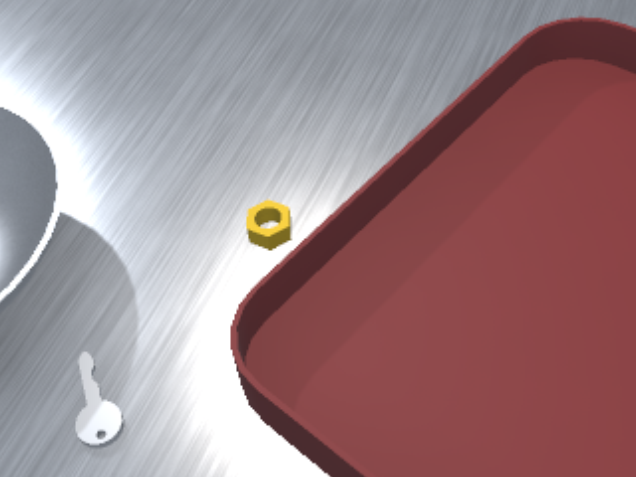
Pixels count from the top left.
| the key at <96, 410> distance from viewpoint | 14 in |
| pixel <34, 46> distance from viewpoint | 20 in |
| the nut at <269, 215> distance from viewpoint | 16 in |
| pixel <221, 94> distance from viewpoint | 18 in |
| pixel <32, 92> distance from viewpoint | 19 in |
